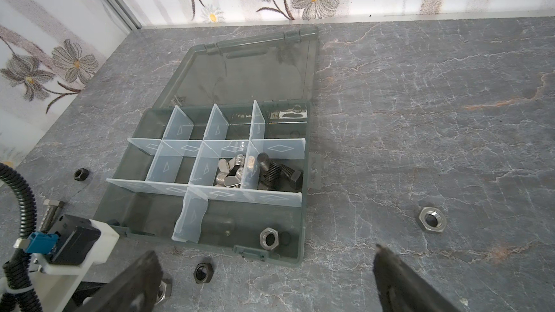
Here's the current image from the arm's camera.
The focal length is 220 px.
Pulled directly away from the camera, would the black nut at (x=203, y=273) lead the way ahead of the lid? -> no
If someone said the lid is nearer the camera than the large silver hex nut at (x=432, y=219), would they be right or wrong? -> wrong
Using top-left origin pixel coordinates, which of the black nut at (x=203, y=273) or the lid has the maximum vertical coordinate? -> the black nut
